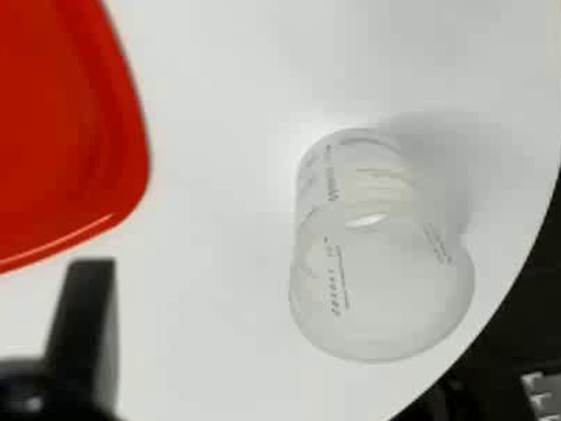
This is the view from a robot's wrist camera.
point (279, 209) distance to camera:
64.0cm.
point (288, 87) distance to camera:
59.4cm.
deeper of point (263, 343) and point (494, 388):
Point (494, 388).
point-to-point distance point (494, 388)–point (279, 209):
120.1cm.
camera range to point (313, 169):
59.5cm.
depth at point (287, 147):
61.5cm.
